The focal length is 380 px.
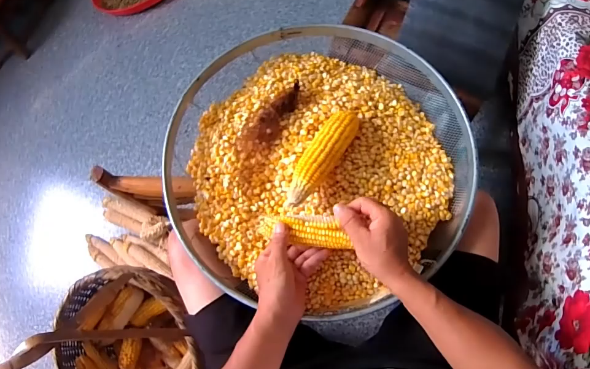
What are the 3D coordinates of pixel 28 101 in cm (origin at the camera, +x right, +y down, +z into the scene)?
(-115.0, -33.1, 129.1)

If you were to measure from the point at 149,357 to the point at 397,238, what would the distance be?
0.686m

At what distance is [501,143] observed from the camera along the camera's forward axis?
1.031m

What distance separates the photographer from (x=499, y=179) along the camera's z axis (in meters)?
0.985

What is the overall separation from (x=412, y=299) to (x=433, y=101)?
1.191 feet

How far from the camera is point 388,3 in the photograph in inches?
33.34

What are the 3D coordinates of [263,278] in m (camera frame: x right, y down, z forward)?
(-0.044, 0.125, 0.494)

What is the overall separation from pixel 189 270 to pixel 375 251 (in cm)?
29.2

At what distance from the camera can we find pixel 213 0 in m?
1.335

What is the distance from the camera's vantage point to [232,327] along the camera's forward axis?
0.541 meters

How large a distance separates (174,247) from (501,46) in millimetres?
763

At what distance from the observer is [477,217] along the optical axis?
22.00 inches

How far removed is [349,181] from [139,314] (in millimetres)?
608

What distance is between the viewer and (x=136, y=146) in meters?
1.161

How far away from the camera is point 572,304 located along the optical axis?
0.493 metres

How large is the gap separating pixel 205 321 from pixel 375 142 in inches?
15.79

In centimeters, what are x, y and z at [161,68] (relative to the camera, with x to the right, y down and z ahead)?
(-48.3, -40.2, 124.1)

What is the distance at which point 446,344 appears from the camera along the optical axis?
0.413m
